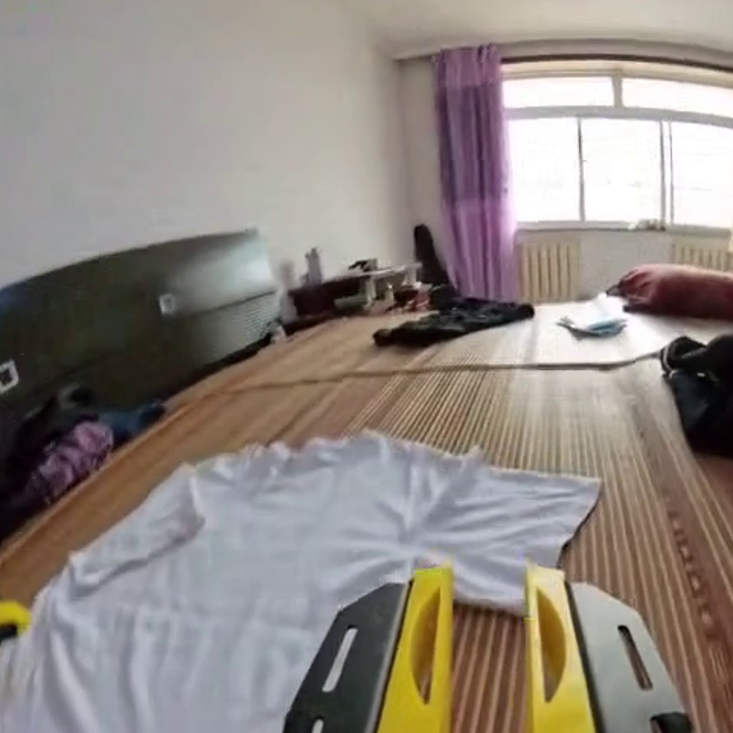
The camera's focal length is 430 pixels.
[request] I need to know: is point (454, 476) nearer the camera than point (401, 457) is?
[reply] yes
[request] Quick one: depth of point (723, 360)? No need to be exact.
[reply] The camera is 0.5 metres from point (723, 360).
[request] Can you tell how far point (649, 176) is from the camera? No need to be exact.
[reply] 4.0 metres or so.
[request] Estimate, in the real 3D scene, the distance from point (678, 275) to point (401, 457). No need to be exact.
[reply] Around 1.3 metres, point to point.
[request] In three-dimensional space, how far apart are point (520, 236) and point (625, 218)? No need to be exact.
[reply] I get 1.2 metres.
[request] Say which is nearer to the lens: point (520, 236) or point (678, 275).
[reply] Point (678, 275) sits closer.
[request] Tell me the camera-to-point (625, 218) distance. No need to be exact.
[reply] 4.2 metres, roughly.
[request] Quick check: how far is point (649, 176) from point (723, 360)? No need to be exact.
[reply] Estimated: 4.7 metres.
